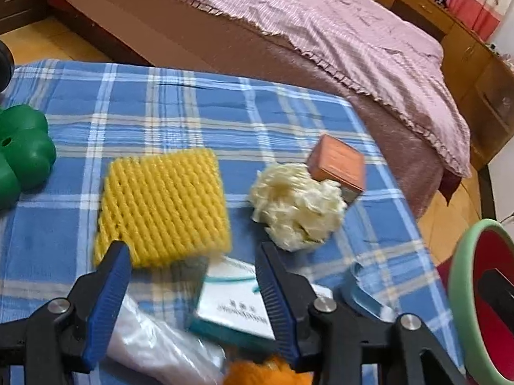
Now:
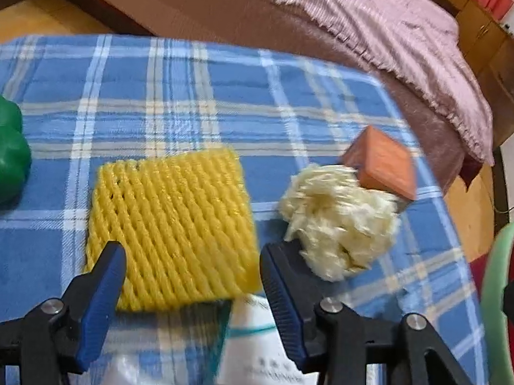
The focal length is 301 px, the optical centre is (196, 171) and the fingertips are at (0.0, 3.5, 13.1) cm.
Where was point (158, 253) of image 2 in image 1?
[154, 220]
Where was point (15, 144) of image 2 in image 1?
[45, 142]
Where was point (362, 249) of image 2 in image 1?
[314, 225]
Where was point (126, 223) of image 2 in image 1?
[131, 201]
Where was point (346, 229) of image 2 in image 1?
[299, 207]
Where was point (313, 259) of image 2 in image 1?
[274, 233]
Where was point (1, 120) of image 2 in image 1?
[30, 124]
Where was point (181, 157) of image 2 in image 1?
[173, 155]
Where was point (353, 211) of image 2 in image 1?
[304, 194]
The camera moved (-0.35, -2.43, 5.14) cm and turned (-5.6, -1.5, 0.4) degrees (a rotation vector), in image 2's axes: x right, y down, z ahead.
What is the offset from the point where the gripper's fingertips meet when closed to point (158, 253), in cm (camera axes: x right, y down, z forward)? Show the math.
Same point in image 1: (154, 220)
Lens distortion: small
Without the rotation = (154, 220) rotated by (5.6, 1.5, -0.4) degrees = (163, 190)
Parallax in y = 190 - 253 = -63 px
Pixels from centre = 190 - 171 = 19 px
Depth = (focal length · move down - pixels from centre · move ahead) / parallax = (301 · (-2.43) - 19 · 5.14) / (-63) = (-731.43 - 97.66) / (-63) = -829.09 / (-63) = 13.2 cm
Right of the camera ≈ -1.8 cm
Down from the camera ≈ 3.7 cm
From the fingertips = (right, down, depth) - fingertips = (-1.8, 3.7, 13.2) - (0.0, 3.5, 13.1) = (-1.8, 0.2, 0.1) cm
Between the fingers? yes
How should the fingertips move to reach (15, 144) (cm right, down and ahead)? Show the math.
Same point in image 1: (45, 142)
Lens distortion: too large to triangulate
Depth by eye ≈ 14.7 cm
Right of the camera ≈ -10.2 cm
Down from the camera ≈ -1.5 cm
From the fingertips = (right, down, depth) - fingertips = (-10.2, -1.5, 14.7) - (0.0, 3.5, 13.1) = (-10.2, -5.0, 1.6) cm
Between the fingers? no
